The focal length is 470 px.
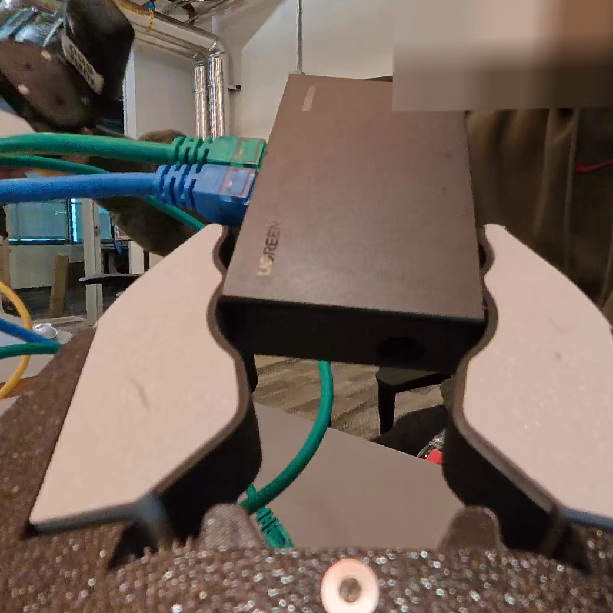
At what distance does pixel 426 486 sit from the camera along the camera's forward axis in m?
0.383

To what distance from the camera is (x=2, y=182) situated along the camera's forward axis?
0.132 meters

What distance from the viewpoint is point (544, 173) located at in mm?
427

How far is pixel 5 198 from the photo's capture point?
133mm

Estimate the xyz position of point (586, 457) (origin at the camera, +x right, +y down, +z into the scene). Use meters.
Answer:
(0.040, 0.021, 0.065)

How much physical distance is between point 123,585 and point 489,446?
0.157ft

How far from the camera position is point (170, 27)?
3.621 meters

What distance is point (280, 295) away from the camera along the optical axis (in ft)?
0.312

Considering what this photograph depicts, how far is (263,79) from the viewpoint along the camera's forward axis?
12.386 ft

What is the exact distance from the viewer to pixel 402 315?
91 millimetres

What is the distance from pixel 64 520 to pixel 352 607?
0.037 meters

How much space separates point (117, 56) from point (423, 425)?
0.488 m

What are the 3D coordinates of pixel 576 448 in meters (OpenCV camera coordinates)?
(0.039, 0.020, 0.066)

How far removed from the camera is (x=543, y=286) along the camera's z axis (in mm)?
94

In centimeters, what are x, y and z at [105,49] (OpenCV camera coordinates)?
(-13.5, -18.0, 32.9)
